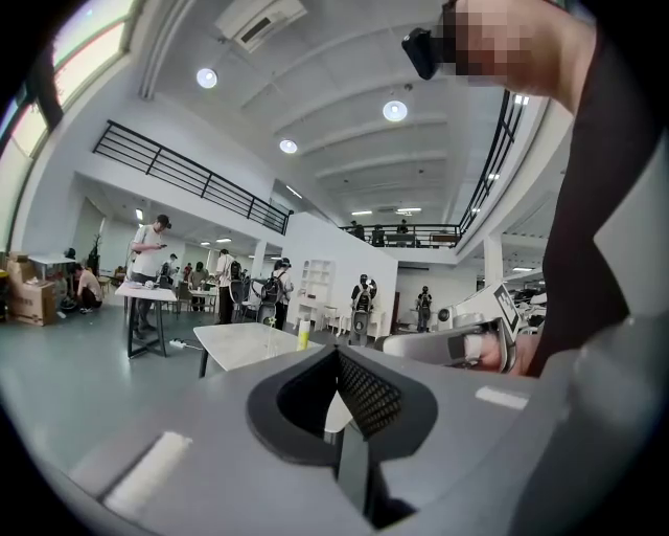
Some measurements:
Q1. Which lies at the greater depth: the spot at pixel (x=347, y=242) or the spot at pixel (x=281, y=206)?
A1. the spot at pixel (x=281, y=206)

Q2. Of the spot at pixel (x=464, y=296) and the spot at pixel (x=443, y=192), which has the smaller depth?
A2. the spot at pixel (x=464, y=296)

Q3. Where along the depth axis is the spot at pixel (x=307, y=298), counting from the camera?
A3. 4.29m

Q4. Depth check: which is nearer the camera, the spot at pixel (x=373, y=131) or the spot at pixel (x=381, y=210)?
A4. the spot at pixel (x=373, y=131)

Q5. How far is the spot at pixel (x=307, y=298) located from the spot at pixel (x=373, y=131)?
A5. 5.69m

